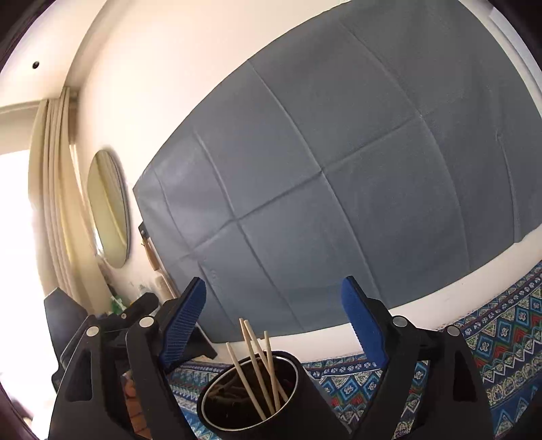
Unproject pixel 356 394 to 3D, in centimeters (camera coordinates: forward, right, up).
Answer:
(20.9, 12.5, -24.7)

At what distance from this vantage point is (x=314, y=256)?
39.1 cm

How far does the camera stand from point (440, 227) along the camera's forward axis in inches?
10.74

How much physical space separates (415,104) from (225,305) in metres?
0.639

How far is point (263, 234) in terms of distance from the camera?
427 millimetres

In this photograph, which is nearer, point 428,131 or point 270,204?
point 428,131

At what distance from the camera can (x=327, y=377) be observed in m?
0.272

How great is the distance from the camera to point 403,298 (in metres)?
0.330

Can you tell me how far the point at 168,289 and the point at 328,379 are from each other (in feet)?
1.879

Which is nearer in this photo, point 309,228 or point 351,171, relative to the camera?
point 351,171

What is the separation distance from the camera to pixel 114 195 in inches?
27.09

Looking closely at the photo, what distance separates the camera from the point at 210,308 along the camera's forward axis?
22.69 inches

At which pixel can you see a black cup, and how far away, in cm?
(305, 382), 13.0 cm

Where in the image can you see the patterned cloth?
[501, 338]

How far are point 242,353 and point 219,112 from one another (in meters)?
0.665

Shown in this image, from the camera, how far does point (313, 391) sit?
5.28 inches

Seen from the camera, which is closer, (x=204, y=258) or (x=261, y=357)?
(x=261, y=357)

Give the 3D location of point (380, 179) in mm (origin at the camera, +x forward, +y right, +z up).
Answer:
(306, 183, 77)

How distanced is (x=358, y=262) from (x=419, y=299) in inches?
6.23
